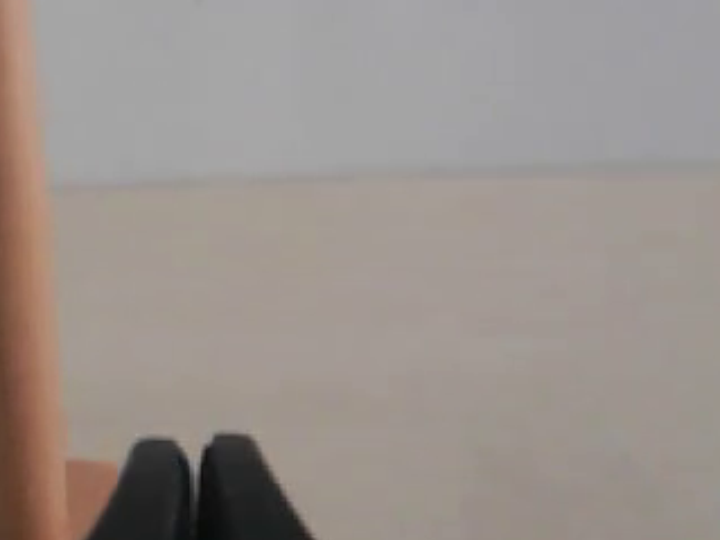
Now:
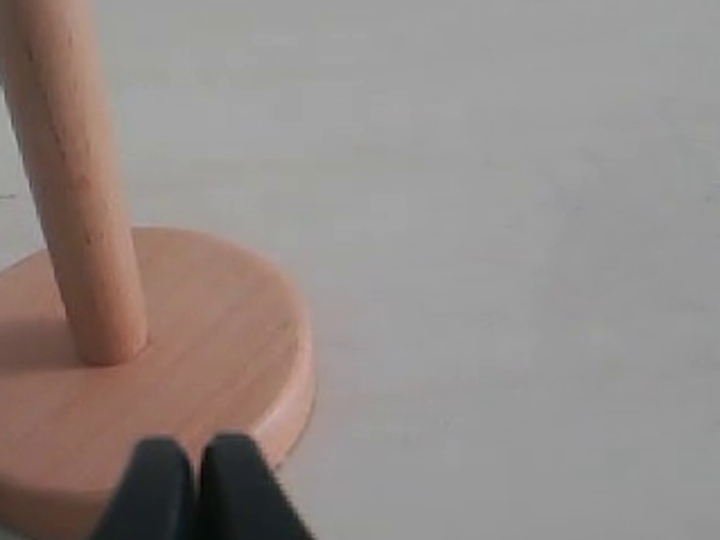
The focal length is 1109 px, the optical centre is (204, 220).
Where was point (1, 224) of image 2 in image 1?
out of view
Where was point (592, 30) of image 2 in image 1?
[510, 290]
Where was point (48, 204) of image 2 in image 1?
out of view
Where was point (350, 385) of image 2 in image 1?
out of view
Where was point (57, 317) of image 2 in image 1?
out of view
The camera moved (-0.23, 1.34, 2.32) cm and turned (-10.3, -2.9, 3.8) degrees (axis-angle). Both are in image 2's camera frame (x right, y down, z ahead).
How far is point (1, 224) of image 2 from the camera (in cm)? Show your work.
Same point in image 1: out of view, so can't triangulate
Depth by eye ≈ 46.4 cm
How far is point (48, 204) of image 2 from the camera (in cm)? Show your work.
Same point in image 1: out of view, so can't triangulate
Depth by eye ≈ 31.8 cm
